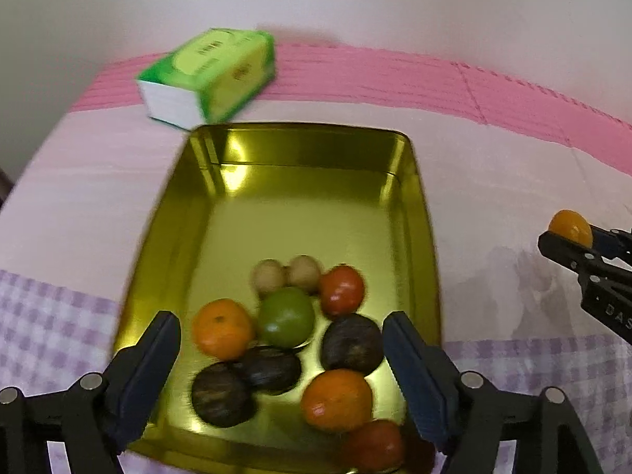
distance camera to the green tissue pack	270 mm.
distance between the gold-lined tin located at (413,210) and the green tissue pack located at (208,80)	212 mm.
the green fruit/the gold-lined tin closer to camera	The green fruit.
